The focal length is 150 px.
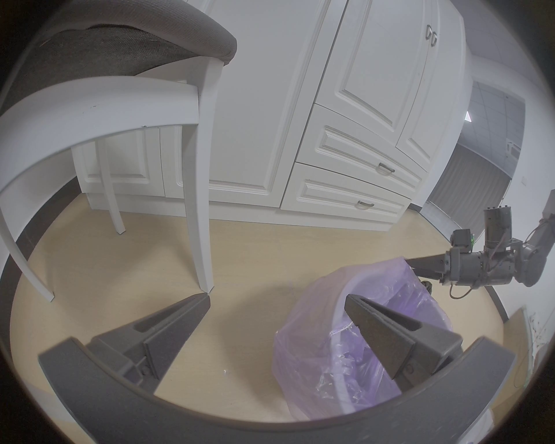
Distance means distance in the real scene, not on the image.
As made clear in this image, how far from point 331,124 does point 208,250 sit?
470 mm

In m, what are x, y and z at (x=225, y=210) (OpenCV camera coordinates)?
(-0.183, -0.045, 0.517)

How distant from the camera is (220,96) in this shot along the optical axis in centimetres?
29.2

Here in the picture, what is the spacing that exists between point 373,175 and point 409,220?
1.240 metres

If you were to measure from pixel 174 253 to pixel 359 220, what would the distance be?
800 millimetres

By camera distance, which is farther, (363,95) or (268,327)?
(363,95)

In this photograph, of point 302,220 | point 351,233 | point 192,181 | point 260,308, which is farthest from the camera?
point 351,233

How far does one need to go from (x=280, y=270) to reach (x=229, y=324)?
21.2cm

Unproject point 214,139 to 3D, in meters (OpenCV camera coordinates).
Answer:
(-0.169, -0.226, 0.360)

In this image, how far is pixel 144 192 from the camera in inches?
15.44

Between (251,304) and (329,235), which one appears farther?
(329,235)

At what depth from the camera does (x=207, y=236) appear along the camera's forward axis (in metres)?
0.233

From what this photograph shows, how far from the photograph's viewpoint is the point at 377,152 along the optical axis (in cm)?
47.2

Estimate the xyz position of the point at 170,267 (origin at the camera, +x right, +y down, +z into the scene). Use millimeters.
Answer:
(-285, 121, 340)

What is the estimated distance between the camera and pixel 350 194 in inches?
22.87

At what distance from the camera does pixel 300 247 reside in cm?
54.7

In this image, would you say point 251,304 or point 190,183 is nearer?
point 190,183

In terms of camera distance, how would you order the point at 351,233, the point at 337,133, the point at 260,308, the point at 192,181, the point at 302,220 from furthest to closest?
the point at 351,233 → the point at 302,220 → the point at 337,133 → the point at 260,308 → the point at 192,181

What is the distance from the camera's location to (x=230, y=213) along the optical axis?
533mm

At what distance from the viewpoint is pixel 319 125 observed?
0.385 m

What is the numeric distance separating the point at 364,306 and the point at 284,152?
438 millimetres

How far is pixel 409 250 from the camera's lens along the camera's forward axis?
0.758 m

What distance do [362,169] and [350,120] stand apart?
0.196 m
